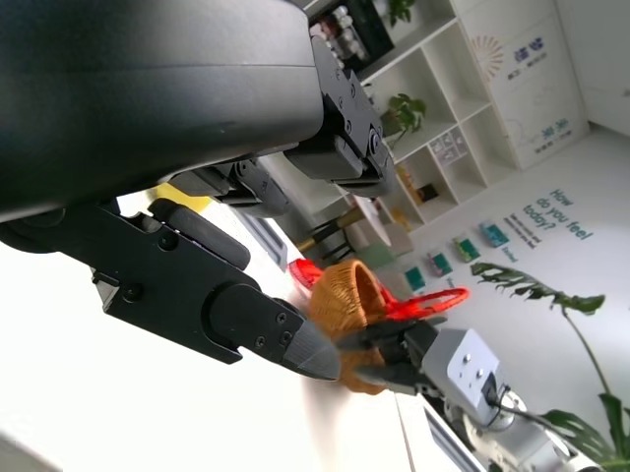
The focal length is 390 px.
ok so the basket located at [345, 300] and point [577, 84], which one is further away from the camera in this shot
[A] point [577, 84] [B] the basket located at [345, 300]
A

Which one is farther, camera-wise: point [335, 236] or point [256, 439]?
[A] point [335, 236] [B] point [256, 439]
A

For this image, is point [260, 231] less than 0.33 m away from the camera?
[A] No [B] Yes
A

